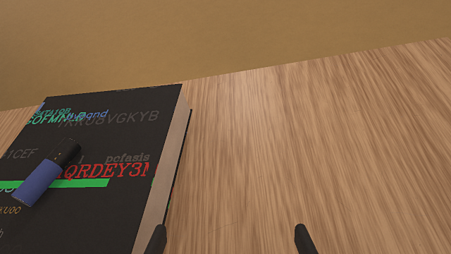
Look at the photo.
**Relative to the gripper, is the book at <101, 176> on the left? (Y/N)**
Y

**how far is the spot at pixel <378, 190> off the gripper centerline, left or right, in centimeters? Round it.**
10 centimeters right

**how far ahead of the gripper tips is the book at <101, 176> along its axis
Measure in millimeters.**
About 50 millimeters

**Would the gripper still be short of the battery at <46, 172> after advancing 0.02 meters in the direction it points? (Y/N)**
Y

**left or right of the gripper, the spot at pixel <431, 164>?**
Right

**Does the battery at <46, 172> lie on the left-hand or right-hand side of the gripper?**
Left

